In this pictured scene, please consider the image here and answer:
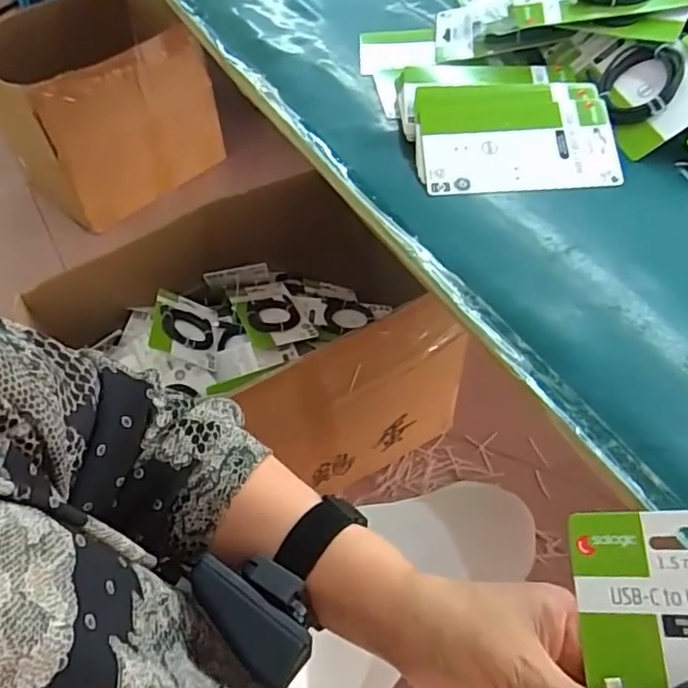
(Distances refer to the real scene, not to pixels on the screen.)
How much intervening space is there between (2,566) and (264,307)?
31.68 inches

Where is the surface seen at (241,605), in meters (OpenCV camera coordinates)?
(-0.051, 0.130, 0.299)

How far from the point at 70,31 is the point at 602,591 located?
180.6 centimetres

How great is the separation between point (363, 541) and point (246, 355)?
609 mm

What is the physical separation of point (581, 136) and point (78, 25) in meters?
1.498

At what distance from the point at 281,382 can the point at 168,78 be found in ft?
3.863

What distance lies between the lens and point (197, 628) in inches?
12.72

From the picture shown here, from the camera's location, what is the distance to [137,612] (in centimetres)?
25.6

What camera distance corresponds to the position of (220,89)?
5.403 feet

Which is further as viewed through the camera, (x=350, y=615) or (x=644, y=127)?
(x=644, y=127)

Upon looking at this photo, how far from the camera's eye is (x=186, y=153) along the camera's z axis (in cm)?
177.0

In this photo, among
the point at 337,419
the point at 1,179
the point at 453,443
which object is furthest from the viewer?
the point at 1,179

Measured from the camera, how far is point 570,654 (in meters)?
0.274

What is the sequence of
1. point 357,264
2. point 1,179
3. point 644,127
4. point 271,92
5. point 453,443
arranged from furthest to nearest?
point 1,179, point 453,443, point 357,264, point 271,92, point 644,127

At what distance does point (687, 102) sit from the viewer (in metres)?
0.577

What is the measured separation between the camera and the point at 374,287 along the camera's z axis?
1105mm

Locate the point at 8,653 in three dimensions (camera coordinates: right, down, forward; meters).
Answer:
(-0.099, 0.092, 0.178)

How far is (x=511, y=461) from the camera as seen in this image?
1.220 m

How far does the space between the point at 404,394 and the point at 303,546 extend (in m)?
0.669

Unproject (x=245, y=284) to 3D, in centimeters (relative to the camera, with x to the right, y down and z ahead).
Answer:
(-16.9, -10.2, 102.7)

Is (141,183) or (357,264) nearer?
(357,264)

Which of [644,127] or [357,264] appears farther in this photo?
[357,264]

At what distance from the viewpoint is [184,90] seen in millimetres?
1620
